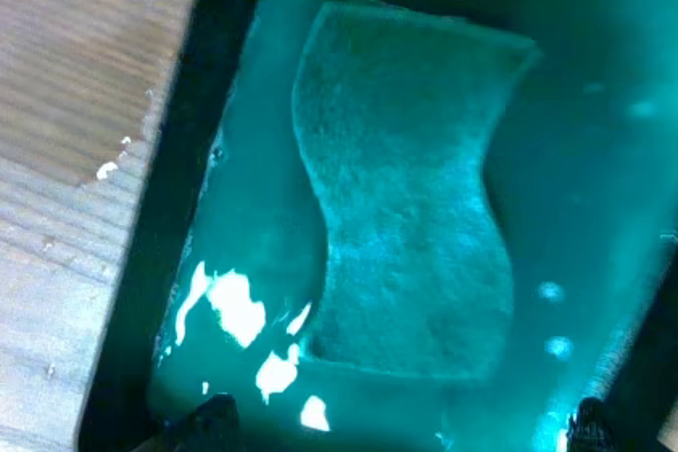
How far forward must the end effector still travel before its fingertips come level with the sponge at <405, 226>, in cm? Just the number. 7.8
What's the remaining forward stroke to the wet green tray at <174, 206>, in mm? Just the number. 98
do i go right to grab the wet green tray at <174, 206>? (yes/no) no
